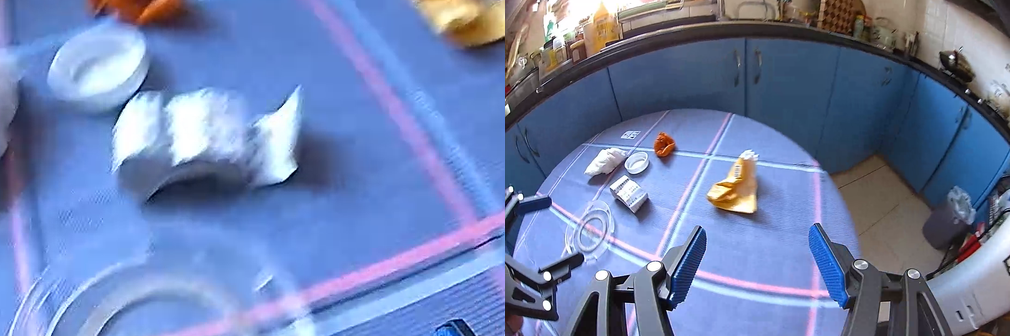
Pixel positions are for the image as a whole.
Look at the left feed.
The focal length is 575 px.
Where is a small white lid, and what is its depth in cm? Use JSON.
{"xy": [97, 67], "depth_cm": 24.1}
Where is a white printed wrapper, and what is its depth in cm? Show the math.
Location: (201, 141)
Endpoints: (111, 149), (299, 136)
Size in pixels = sqrt((299 - 111)**2 + (149 - 136)**2) = 188 px
Physical size ~ 6.3 cm
Depth = focal length * physical size / size in pixels = 575 * 6.3 / 188 = 19.3 cm
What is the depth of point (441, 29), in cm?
21.6
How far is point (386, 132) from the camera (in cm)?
20.3
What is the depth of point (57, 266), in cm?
19.0
